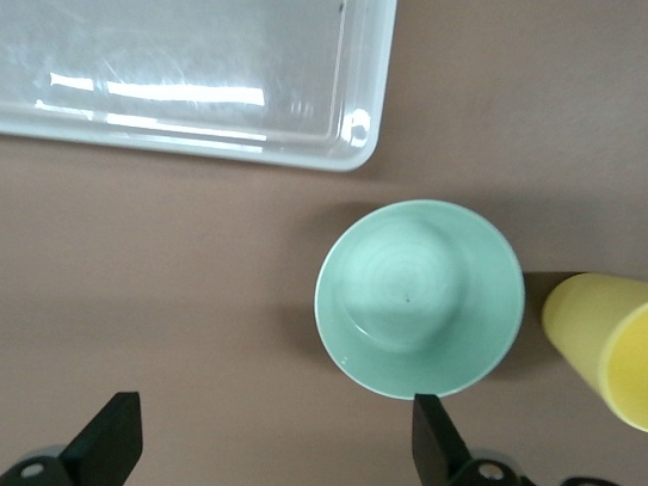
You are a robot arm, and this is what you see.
(1) Estimate how far from the lens point x=587, y=281 is. Give it in metres.
Solution: Around 0.293 m.
(2) Looking at this photo, what's the depth of point x=433, y=197 (metres)?
Solution: Around 0.300 m.
(3) What is the distance between the camera and point x=204, y=77 (metres)?
Solution: Around 0.282 m.
(4) How far is point x=292, y=244 from me, looking through this camera (metres)?
Solution: Around 0.302 m.
